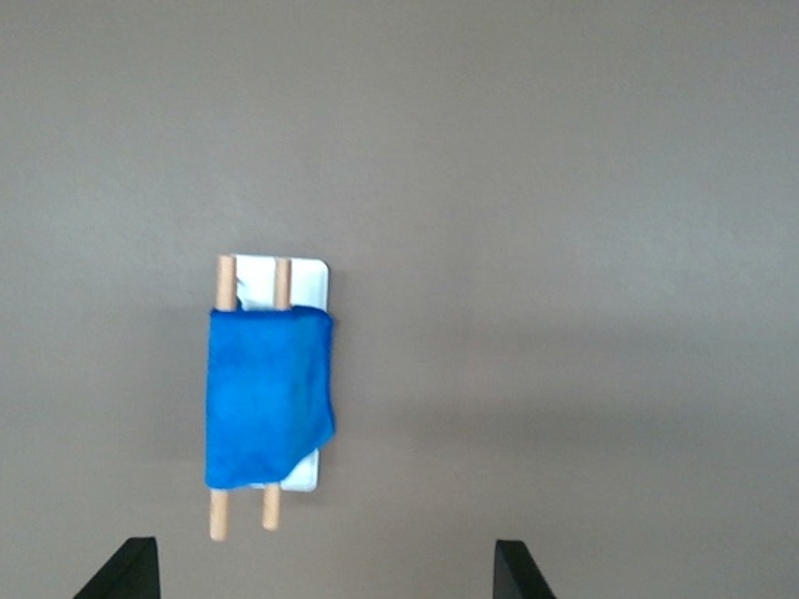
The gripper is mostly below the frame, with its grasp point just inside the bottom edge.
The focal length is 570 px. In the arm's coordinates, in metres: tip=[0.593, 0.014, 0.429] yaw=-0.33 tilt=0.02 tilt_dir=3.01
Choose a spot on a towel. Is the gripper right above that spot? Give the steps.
Towel: at (264, 399)
Spot straight below the gripper: (361, 380)
Offset right in the image ~ -0.079 m
Offset up in the image ~ 0.000 m
Image right, in the arm's axes = (cos(yaw), sin(yaw)) = (cos(-0.33), sin(-0.33)) = (0.946, -0.324)
Image up, in the arm's axes = (-sin(yaw), cos(yaw)) = (0.324, 0.946)
Move = offset right * image right + offset up * image up = -0.079 * (0.946, -0.324) + 0.000 * (0.324, 0.946) = (-0.075, 0.026) m
Target = tip + move = (0.593, 0.014) + (-0.075, 0.026) = (0.518, 0.040) m
Length of the move = sqrt((-0.075)**2 + 0.026**2) = 0.079 m
Lined up (within 0.02 m)? 0.079 >= 0.02, so no
